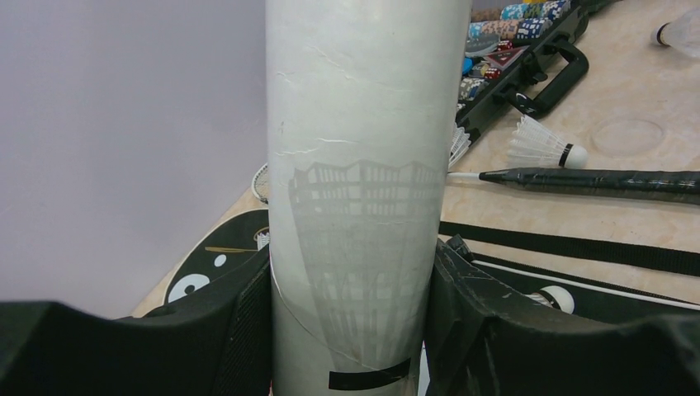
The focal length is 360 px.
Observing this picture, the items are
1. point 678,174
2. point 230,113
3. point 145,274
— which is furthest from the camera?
point 230,113

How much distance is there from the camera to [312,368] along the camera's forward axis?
100 millimetres

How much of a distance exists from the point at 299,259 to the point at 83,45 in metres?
0.614

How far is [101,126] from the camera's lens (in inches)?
21.26

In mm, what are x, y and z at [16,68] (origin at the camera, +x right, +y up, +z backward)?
(-448, 172, -468)

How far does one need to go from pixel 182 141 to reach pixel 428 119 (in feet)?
2.088

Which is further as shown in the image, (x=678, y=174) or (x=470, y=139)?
(x=470, y=139)

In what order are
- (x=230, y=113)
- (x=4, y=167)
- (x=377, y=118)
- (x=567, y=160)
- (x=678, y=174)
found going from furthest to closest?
1. (x=230, y=113)
2. (x=4, y=167)
3. (x=567, y=160)
4. (x=678, y=174)
5. (x=377, y=118)

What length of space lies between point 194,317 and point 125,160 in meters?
0.613

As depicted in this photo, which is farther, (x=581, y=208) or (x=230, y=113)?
(x=230, y=113)

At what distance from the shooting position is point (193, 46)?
24.31 inches

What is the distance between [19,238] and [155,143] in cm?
22.4

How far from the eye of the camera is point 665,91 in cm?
41.3

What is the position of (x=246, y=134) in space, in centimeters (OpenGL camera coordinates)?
(-21.8, 12.6, -71.1)

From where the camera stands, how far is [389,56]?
0.256 ft

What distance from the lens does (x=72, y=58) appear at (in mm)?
505

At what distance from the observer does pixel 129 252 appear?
23.20 inches

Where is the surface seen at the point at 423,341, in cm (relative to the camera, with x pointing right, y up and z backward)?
(2.1, -4.5, -11.2)

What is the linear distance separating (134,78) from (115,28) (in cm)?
7.4

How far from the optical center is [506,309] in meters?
0.073

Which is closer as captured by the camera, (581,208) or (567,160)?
(581,208)

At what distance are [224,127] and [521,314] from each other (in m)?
0.688

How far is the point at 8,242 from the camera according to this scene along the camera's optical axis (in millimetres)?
484
